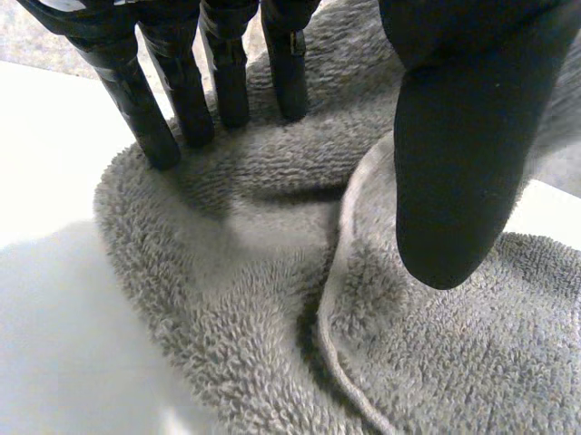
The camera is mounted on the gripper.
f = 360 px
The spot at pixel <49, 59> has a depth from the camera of 49.9 cm.
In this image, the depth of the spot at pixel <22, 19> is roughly 47.3 cm.
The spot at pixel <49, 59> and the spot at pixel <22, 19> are 5.1 cm apart.
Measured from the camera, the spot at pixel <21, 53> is 48.7 cm away.
